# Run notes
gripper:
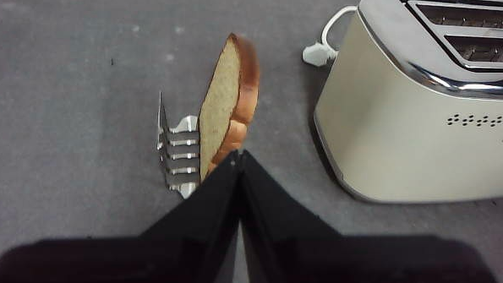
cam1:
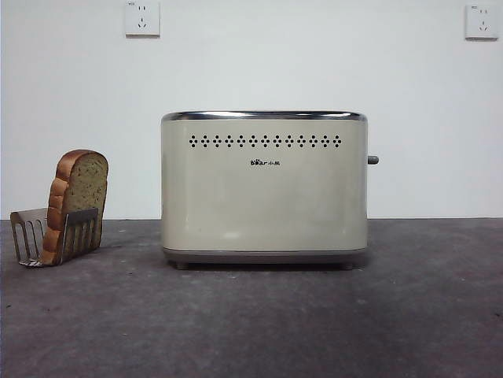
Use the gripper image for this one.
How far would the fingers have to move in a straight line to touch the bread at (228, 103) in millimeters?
220 millimeters
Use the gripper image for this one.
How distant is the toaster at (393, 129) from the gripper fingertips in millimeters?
249 millimeters
